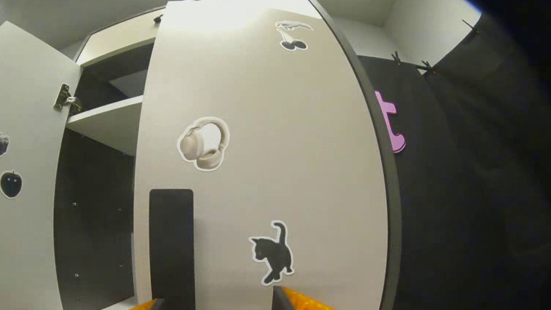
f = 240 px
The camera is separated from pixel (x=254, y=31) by 293 mm.
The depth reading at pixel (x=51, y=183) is 257 mm.
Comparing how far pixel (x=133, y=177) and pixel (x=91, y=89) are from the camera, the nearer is pixel (x=91, y=89).
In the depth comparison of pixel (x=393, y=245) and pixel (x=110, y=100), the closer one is pixel (x=393, y=245).
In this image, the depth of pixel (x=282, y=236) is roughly 200 mm.
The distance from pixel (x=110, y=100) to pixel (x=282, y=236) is 529 mm.
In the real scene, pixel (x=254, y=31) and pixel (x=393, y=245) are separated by 343 mm, point to point.
